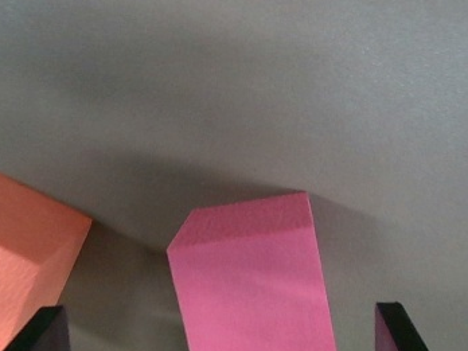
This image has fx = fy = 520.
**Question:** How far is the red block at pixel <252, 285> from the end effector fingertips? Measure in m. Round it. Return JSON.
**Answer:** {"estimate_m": 0.04}

